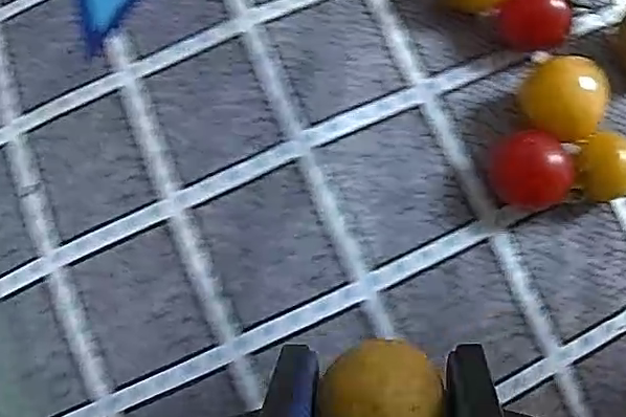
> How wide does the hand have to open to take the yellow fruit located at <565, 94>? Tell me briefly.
Around 2.3 cm across.
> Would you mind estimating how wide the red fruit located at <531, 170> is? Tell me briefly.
It measures about 2.2 cm.
